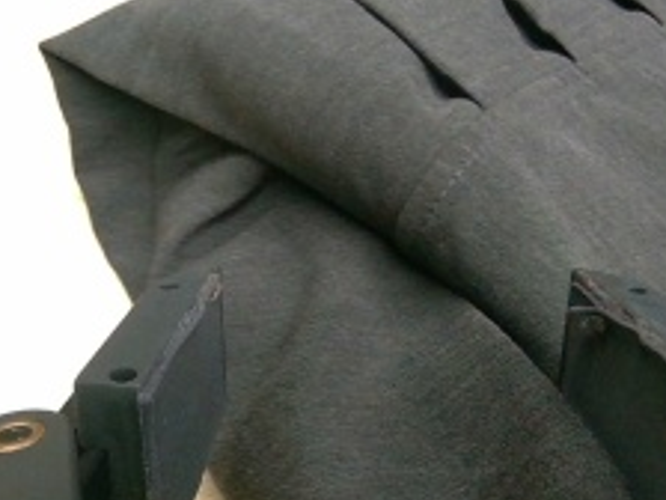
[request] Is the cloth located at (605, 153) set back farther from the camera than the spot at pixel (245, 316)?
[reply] Yes
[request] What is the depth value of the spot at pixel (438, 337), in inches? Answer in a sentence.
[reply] Relative to the camera, the spot at pixel (438, 337) sits at a depth of 4 inches.
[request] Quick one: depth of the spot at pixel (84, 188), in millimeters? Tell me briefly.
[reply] The spot at pixel (84, 188) sits 164 millimeters from the camera.
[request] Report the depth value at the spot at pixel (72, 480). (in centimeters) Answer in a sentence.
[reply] From the viewpoint of this photo, the spot at pixel (72, 480) is 6 centimeters away.
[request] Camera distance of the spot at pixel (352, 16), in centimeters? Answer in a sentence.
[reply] The range from the camera to the spot at pixel (352, 16) is 16 centimeters.
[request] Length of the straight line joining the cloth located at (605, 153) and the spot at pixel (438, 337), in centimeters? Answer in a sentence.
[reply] The distance separating the cloth located at (605, 153) and the spot at pixel (438, 337) is roughly 8 centimeters.
